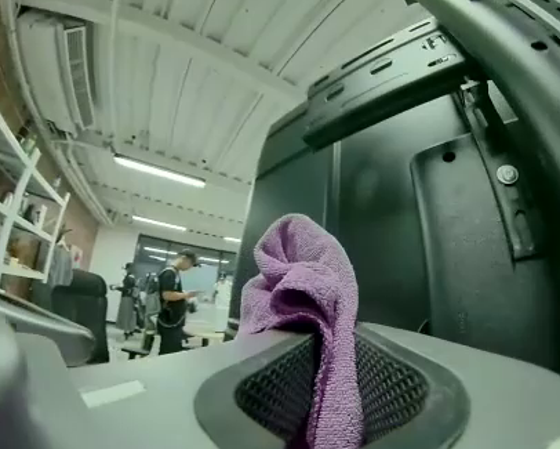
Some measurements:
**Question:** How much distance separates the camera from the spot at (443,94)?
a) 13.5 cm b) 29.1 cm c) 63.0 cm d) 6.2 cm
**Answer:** a

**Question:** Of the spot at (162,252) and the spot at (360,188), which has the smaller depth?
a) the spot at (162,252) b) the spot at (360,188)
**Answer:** b

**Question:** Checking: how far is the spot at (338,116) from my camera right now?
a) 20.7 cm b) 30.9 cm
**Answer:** a

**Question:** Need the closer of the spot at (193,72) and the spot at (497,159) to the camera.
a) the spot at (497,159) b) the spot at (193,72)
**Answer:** a

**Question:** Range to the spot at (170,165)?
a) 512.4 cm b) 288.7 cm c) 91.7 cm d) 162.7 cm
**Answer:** b

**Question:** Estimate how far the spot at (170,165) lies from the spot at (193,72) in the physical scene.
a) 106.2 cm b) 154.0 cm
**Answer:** b

